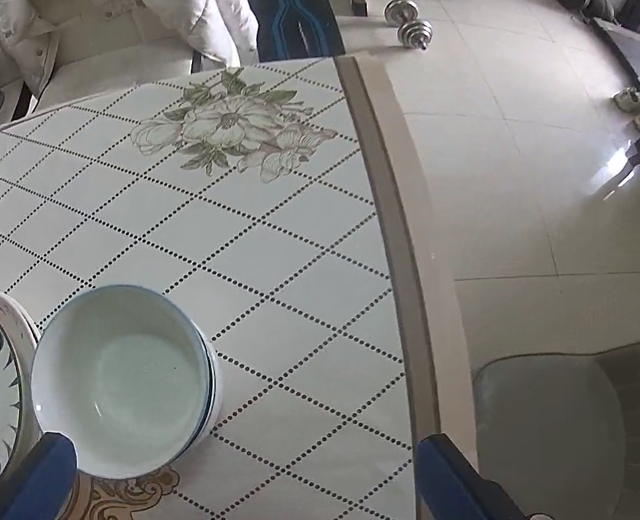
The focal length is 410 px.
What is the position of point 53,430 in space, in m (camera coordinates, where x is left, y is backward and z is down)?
(0.157, -0.188, 0.099)

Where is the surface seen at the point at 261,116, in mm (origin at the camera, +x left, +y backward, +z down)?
(52, -380, -142)

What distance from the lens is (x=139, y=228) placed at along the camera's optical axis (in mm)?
334

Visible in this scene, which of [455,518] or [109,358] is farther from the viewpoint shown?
[109,358]

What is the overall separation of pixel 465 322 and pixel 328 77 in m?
0.835

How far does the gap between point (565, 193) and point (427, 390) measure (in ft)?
4.214

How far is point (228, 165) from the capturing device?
359mm

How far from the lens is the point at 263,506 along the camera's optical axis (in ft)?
0.850

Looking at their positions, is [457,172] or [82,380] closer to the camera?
[82,380]

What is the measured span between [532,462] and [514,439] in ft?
0.178

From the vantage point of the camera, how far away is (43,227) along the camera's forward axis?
1.090ft

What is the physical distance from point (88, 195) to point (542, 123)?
61.51 inches

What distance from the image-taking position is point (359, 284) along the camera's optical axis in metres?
0.323

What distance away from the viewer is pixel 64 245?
0.326m

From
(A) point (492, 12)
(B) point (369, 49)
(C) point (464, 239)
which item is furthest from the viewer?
(A) point (492, 12)

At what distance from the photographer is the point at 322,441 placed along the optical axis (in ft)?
0.918

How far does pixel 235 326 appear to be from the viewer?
12.09 inches
